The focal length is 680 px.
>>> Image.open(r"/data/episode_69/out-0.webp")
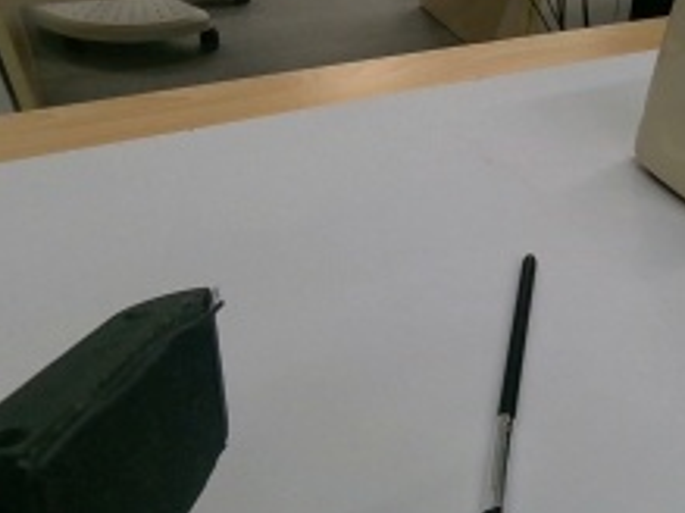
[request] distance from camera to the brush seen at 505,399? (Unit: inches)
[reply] 10.3 inches
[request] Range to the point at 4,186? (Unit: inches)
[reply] 15.3 inches
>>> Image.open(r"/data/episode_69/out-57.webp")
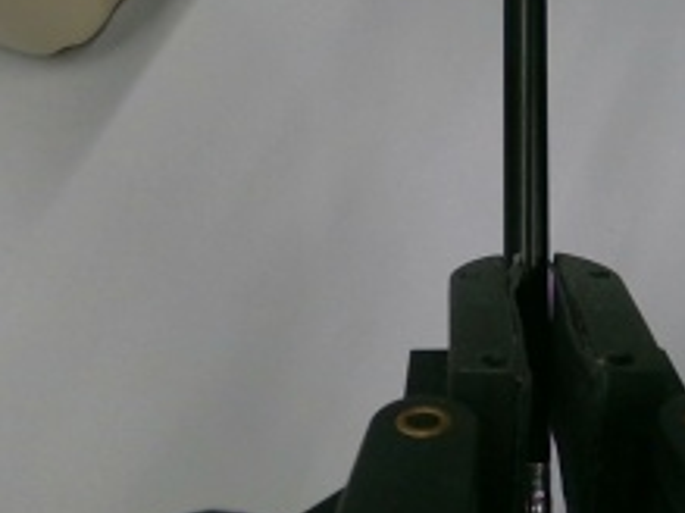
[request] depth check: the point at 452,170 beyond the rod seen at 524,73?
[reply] yep
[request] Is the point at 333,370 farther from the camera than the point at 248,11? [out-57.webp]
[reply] nope
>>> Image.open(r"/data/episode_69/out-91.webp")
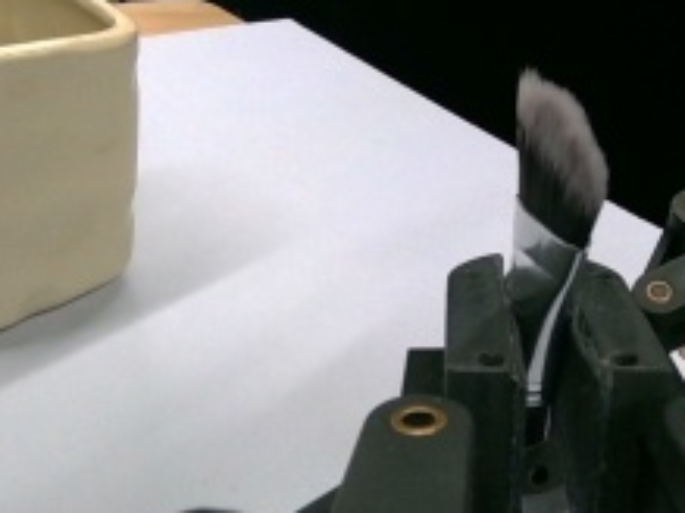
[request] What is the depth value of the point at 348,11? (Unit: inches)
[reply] 44.0 inches
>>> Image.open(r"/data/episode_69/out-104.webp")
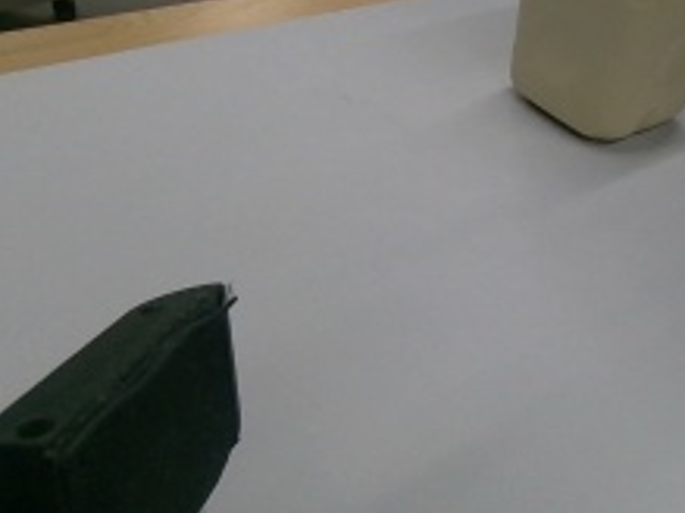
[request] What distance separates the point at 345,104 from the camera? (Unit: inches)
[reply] 14.1 inches
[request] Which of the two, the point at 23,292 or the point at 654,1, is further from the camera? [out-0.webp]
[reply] the point at 654,1
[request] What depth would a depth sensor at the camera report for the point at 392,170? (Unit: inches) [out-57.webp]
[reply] 8.6 inches
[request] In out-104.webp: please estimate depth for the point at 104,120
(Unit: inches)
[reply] 13.6 inches
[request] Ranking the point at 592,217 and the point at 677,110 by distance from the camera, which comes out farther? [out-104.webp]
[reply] the point at 677,110
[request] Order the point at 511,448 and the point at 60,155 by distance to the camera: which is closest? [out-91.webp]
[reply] the point at 511,448
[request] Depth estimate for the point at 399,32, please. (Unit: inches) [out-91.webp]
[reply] 41.3 inches
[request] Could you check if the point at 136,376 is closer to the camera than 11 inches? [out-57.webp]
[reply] yep
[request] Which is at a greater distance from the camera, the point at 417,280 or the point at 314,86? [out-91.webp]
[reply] the point at 314,86
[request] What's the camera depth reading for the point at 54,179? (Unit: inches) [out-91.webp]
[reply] 9.5 inches
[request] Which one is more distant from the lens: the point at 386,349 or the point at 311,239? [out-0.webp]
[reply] the point at 311,239
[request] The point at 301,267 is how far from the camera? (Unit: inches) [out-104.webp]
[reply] 10.5 inches
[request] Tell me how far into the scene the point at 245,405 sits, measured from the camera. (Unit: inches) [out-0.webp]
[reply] 10.7 inches
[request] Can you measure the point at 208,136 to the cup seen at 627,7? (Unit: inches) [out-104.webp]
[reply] 7.8 inches
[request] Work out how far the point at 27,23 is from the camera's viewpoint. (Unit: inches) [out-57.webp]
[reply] 9.3 inches
